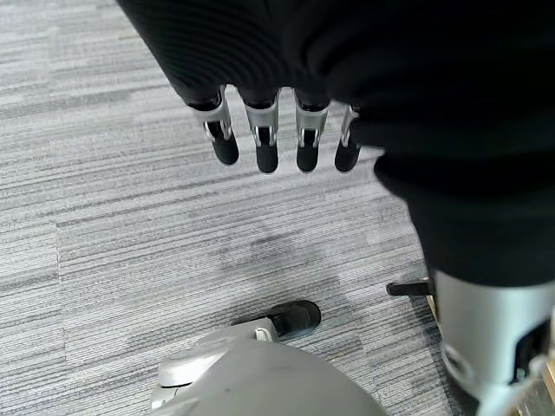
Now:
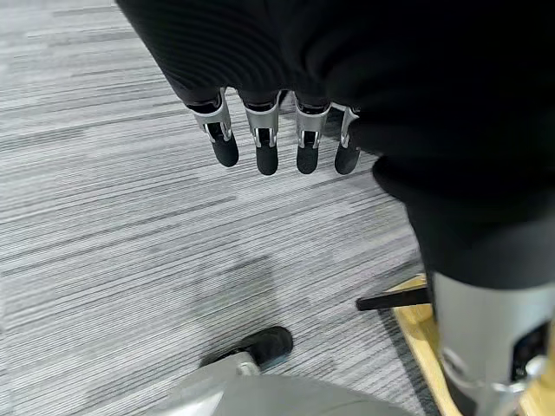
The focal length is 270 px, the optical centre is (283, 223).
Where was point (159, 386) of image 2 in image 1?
[193, 340]
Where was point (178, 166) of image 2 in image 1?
hidden
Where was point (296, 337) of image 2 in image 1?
[324, 313]
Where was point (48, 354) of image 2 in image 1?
[96, 300]
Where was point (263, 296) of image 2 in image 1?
[293, 270]
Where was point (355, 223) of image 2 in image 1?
[393, 206]
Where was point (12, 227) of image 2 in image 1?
[66, 182]
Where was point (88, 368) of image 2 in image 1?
[131, 317]
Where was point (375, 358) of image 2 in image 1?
[403, 344]
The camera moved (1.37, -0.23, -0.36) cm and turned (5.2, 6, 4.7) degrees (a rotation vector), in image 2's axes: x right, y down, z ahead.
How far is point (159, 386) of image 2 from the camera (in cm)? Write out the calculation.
Match in image 1: (193, 340)
Lens distortion: small
Corrected for the turn = (193, 340) rotated by (-5.2, -6, -4.7) degrees = (167, 385)
Shift in x = 167 - 159 = 8 px, too small to triangulate
Depth by eye ≈ 47.6 cm
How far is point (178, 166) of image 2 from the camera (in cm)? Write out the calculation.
Match in image 1: hidden, so can't triangulate
Depth by eye ≈ 60.8 cm
